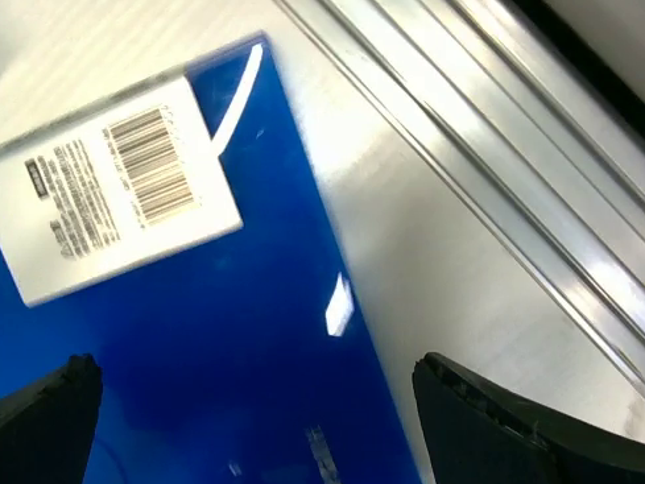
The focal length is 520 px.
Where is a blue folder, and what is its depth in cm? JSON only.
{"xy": [251, 472], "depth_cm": 16.2}
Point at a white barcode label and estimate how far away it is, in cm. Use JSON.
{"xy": [107, 193], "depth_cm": 14.7}
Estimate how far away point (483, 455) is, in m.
0.103
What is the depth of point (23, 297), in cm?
15.6
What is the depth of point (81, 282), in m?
0.153
